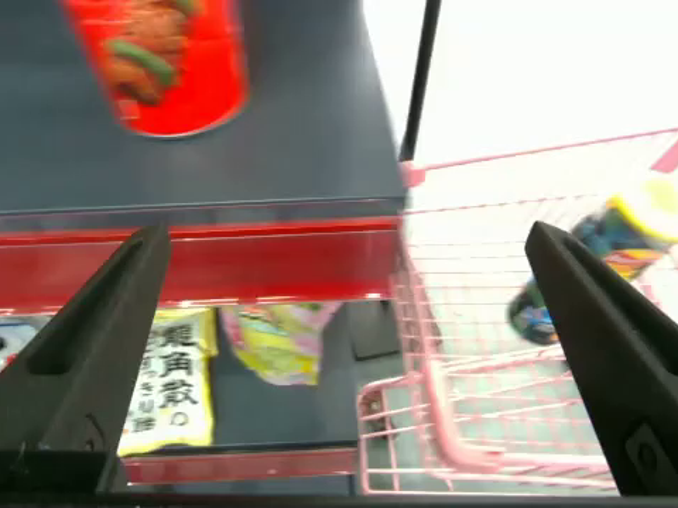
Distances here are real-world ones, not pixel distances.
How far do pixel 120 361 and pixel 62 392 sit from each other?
0.020m

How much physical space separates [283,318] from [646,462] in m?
0.324

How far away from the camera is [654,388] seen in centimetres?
7.7

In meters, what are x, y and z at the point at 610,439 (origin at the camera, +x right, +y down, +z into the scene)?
(0.051, 0.035, 0.089)

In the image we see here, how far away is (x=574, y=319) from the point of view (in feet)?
0.333

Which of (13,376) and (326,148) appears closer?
(13,376)

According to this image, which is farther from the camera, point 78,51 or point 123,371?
point 78,51

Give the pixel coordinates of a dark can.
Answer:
(623, 237)

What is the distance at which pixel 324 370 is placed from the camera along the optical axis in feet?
1.644

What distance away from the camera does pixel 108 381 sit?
84 mm

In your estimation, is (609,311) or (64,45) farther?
(64,45)

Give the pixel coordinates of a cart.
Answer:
(427, 422)

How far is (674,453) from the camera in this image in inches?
2.86

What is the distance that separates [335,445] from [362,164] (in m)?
0.345

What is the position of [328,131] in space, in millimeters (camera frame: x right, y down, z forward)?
(-5, -56, 212)

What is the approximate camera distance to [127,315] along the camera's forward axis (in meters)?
0.093

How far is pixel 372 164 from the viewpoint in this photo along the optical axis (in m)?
0.203

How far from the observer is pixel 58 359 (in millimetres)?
79
